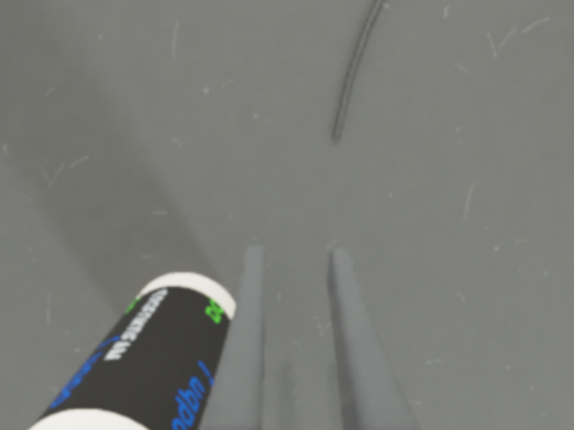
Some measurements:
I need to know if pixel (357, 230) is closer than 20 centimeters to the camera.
no
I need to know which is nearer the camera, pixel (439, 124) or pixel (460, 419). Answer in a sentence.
It's pixel (439, 124).
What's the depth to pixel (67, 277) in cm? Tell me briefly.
27.9 centimeters.
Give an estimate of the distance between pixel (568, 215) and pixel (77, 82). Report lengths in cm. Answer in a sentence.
The distance is about 25.3 centimeters.
